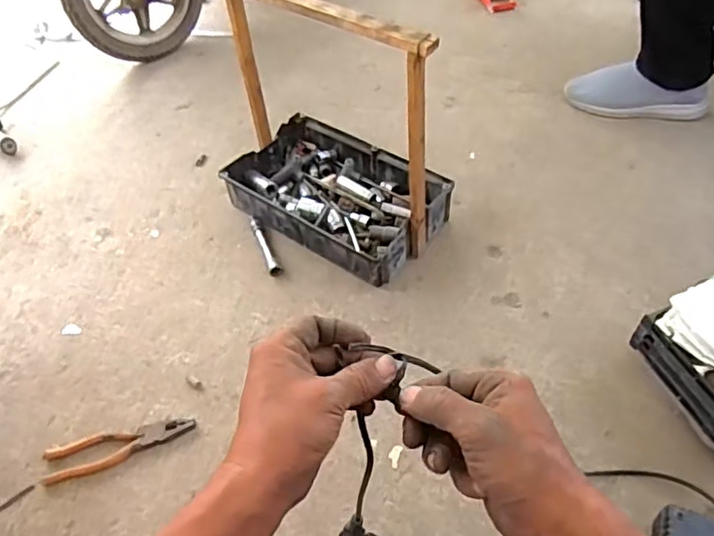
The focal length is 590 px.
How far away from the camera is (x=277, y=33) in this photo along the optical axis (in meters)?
1.408

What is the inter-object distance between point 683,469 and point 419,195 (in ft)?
1.621

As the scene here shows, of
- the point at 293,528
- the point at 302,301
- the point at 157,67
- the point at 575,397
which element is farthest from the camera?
the point at 157,67

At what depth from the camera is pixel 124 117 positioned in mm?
1204

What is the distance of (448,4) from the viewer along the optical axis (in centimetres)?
144.0

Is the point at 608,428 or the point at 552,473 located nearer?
the point at 552,473

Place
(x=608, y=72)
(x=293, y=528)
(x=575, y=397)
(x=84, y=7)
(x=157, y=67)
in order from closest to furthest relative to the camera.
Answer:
(x=293, y=528)
(x=575, y=397)
(x=608, y=72)
(x=84, y=7)
(x=157, y=67)

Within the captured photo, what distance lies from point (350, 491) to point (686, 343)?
0.445 meters

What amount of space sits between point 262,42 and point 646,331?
105.9cm

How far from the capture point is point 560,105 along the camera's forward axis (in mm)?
1152

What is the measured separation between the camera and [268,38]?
1396 millimetres

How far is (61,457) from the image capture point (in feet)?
2.494

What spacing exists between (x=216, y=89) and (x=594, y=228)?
0.811 metres

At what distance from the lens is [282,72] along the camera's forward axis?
1.301 m

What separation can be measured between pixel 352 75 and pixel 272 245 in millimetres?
512

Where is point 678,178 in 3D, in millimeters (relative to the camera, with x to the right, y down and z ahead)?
(557, -155, 1005)

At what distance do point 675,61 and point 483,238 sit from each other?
1.600ft

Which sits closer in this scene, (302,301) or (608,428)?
(608,428)

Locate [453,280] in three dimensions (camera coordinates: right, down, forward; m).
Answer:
(0.152, 0.020, 0.921)

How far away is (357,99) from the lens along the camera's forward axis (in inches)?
48.36

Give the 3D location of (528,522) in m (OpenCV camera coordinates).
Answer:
(0.097, 0.143, 0.328)

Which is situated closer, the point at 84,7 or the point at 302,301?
the point at 302,301

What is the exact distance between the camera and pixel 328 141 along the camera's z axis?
3.593ft
